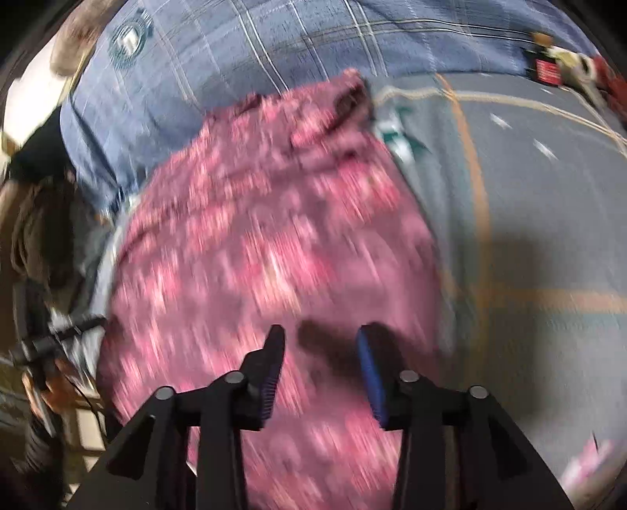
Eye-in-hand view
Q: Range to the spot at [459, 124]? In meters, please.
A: 0.147 m
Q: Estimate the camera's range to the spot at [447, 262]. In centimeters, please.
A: 12.1 cm
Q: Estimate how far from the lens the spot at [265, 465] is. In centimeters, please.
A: 11.9 cm
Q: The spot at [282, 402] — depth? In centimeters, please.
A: 13.0 cm
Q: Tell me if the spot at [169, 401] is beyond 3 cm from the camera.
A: Yes
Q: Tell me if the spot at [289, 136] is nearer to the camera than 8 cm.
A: No
